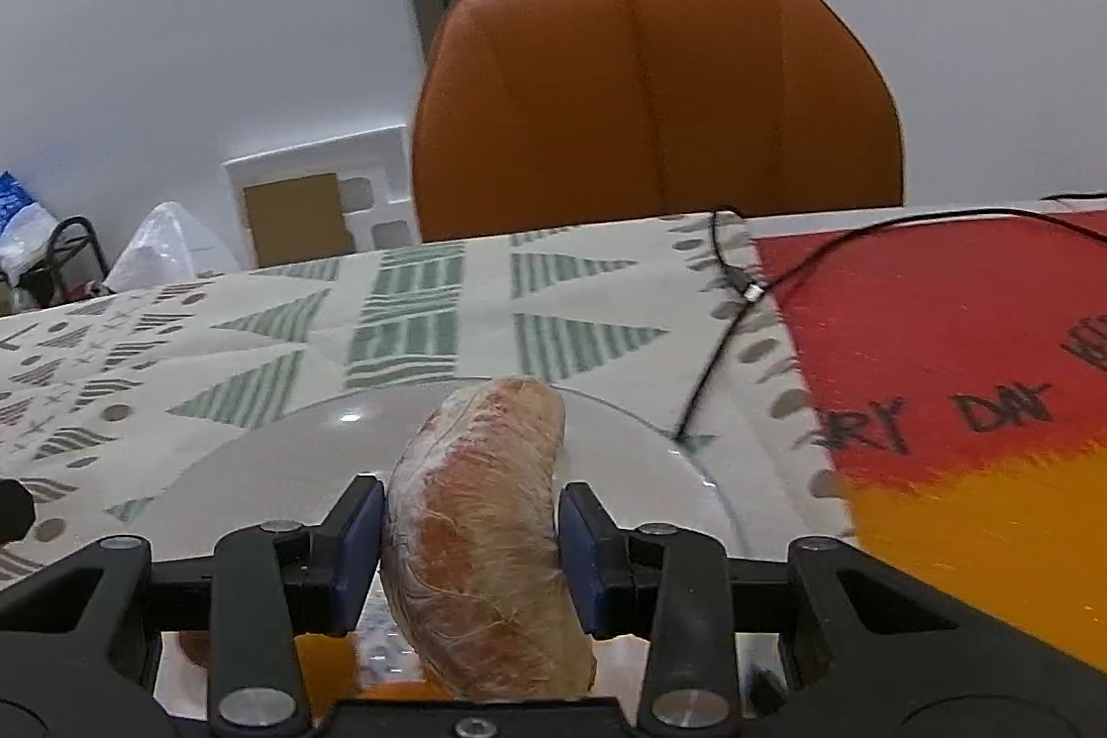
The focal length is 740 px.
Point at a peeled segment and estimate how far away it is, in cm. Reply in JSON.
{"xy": [473, 581], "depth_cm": 10.9}
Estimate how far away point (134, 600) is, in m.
0.075
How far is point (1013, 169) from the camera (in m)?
0.820
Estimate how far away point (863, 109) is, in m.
0.618
